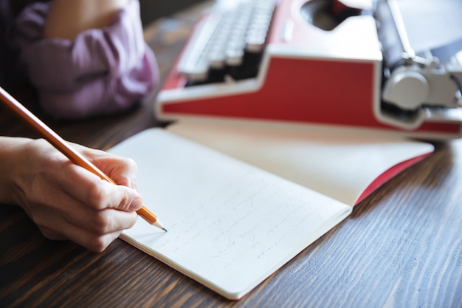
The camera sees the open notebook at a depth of 55.9 cm.
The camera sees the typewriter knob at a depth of 61.6 cm.
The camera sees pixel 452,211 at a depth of 57.1 cm.
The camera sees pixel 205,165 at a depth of 60.4 cm.
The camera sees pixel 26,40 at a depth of 65.6 cm.
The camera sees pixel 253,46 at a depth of 66.1 cm.
